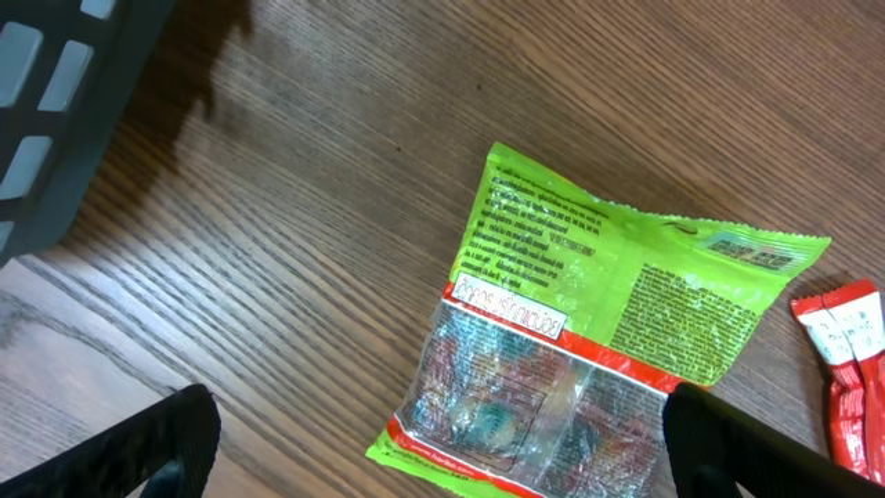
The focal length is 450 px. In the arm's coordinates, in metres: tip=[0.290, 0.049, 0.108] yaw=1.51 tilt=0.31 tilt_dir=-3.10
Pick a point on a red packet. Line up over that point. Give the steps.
Red packet: pixel (852, 303)
Going straight down, the gripper lands at: (449, 292)
Offset right in the picture ≈ 0.184 m
Offset up in the picture ≈ -0.004 m
Picture right, in the arm's axes = (cos(yaw), sin(yaw)) = (cos(1.51), sin(1.51)) = (0.061, 0.998)
Picture up, in the arm's axes = (-sin(yaw), cos(yaw)) = (-0.998, 0.061)
Move = offset right * picture right + offset up * picture up = 0.184 * (0.061, 0.998) + (-0.004) * (-0.998, 0.061) = (0.015, 0.183) m
New position = tip + move = (0.290, 0.049) + (0.015, 0.183) = (0.305, 0.232) m
Length of the move = sqrt(0.015^2 + 0.183^2) = 0.184 m
Lined up before the move (within 0.02 m)? 0.184 >= 0.02, so no
